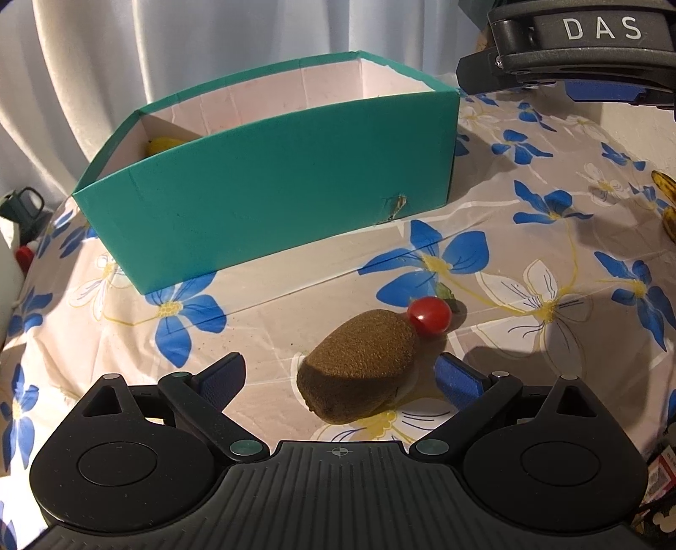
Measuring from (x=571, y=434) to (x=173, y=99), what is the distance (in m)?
0.42

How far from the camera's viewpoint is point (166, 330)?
0.683 ft

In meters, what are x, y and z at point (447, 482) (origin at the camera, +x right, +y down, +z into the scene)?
(0.021, 0.040, 0.050)

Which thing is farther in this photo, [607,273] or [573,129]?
[573,129]

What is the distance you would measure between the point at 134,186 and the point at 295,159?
4.26 inches

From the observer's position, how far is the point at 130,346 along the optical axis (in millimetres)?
199

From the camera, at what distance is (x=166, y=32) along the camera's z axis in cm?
28.9

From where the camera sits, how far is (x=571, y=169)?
1.010ft

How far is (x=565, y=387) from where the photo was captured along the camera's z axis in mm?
75

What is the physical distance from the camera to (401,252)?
0.24m

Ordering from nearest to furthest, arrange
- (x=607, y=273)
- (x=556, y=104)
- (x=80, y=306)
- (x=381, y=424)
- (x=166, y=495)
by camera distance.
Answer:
(x=166, y=495), (x=381, y=424), (x=607, y=273), (x=80, y=306), (x=556, y=104)

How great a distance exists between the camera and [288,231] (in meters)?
0.24

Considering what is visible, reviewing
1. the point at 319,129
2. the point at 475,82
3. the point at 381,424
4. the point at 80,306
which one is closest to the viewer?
the point at 475,82

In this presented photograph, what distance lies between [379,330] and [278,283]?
99 mm

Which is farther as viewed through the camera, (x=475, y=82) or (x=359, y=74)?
(x=359, y=74)

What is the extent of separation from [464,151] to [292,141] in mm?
242

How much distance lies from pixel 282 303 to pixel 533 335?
0.17 m

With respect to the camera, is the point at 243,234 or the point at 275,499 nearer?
the point at 275,499

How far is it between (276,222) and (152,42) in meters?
0.36

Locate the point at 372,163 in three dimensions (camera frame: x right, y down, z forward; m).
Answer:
(0.024, -0.082, 0.213)

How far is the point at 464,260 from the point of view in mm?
227

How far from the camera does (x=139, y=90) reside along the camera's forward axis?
0.33 metres

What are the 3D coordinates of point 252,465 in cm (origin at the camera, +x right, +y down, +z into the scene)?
(-1.8, 3.9, 5.6)
